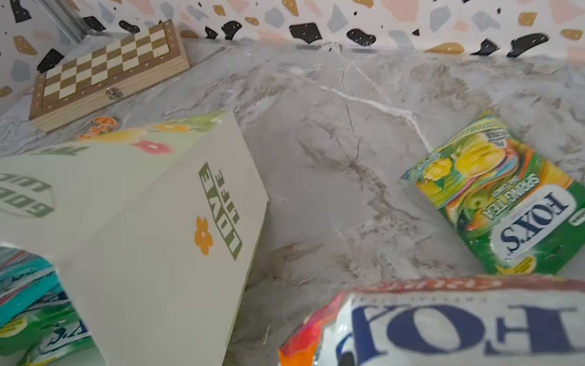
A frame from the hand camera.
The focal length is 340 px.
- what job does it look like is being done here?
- it looks like fox's candy packets are being put into or taken out of the open box.
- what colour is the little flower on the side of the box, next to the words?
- orange
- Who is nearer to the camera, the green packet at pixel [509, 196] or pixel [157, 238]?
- pixel [157, 238]
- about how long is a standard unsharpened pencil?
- it's about 19 centimetres long, or roughly 7.5 inches.
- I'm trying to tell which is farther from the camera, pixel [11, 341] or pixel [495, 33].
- pixel [495, 33]
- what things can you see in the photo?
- a chessboard box, candy packets, a cream box, a marbled surface
